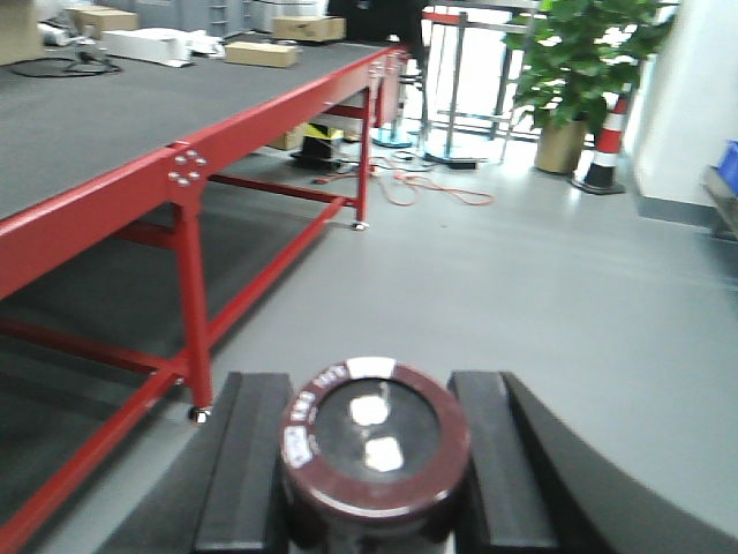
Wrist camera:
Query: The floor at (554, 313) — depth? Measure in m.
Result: 2.103 m
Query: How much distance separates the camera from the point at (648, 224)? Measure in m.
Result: 2.833 m
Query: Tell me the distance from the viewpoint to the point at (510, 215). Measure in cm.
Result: 288.8 cm
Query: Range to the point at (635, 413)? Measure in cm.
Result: 165.3 cm
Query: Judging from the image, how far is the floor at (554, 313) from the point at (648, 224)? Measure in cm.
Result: 107.5 cm
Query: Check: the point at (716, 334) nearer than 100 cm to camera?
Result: no
